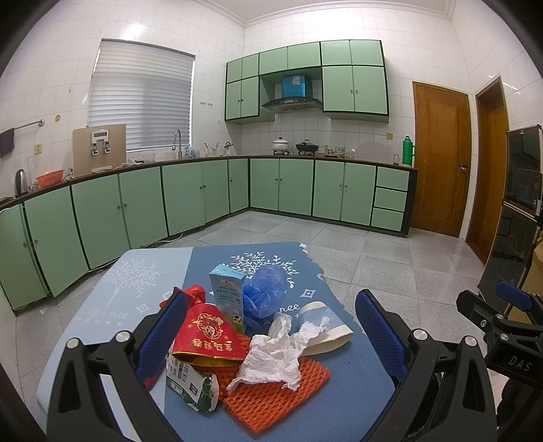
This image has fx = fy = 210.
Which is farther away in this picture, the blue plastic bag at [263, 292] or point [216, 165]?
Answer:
point [216, 165]
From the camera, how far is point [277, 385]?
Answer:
7.8 inches
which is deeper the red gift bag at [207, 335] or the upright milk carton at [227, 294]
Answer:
the upright milk carton
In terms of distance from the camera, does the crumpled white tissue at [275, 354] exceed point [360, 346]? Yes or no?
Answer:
no
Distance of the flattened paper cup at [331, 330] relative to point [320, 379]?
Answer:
3.1 inches
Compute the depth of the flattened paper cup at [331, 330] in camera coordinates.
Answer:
10.7 inches
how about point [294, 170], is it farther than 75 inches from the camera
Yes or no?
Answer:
yes
